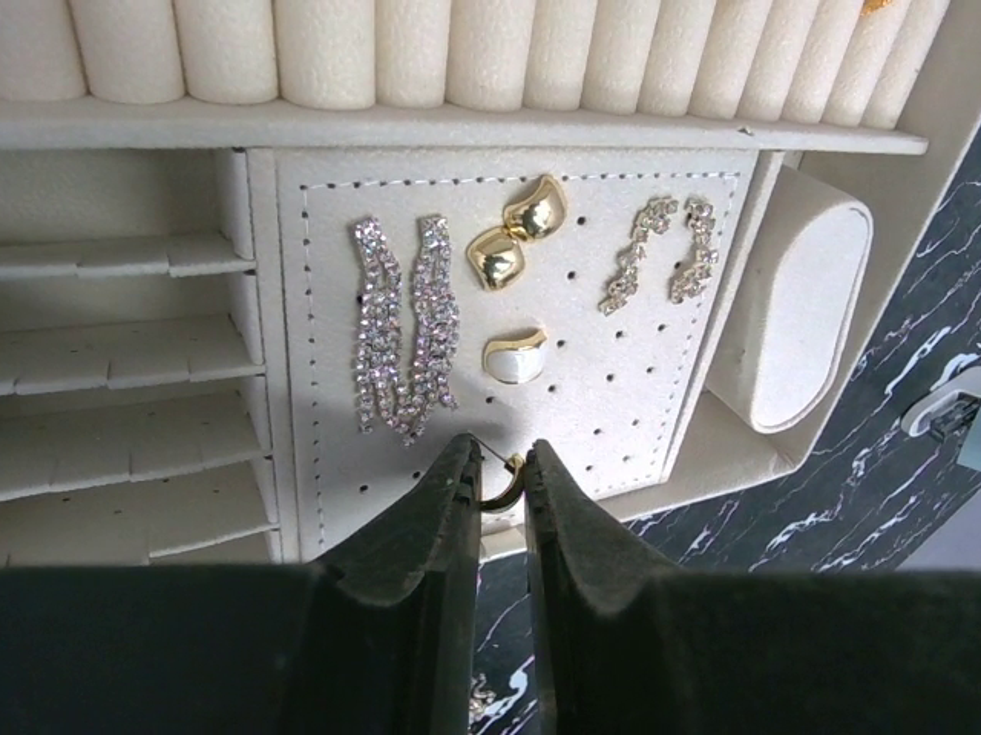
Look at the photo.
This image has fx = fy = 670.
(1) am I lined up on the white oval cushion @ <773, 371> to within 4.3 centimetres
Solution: No.
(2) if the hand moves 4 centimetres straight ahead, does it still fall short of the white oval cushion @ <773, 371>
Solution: No.
